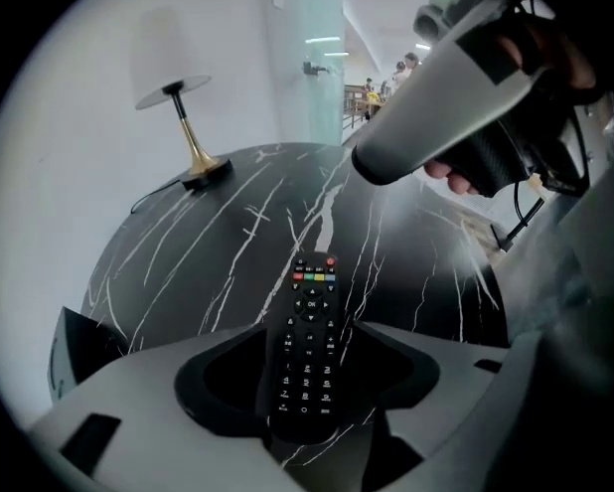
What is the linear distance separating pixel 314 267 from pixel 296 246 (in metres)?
0.052

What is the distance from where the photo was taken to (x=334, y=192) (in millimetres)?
224

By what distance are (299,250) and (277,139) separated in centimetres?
85.2

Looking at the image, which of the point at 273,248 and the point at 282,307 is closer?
the point at 282,307

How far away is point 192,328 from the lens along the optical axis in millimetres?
117

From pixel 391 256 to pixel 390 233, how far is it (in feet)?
0.118

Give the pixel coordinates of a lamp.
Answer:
[185,132]

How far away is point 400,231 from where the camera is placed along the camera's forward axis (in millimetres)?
172

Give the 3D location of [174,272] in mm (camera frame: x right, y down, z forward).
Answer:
(-171, 34, 156)

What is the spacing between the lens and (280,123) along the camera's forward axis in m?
0.702

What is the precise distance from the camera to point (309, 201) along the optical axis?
0.213 m

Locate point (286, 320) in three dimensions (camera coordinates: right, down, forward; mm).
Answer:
(-15, 53, 100)

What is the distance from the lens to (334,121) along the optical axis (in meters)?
1.084

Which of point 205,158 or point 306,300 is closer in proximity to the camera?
point 306,300

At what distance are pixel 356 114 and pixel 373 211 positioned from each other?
3.864 metres

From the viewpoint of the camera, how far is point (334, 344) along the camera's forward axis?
0.297ft

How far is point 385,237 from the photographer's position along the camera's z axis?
0.168m

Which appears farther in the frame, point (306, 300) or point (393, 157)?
point (306, 300)
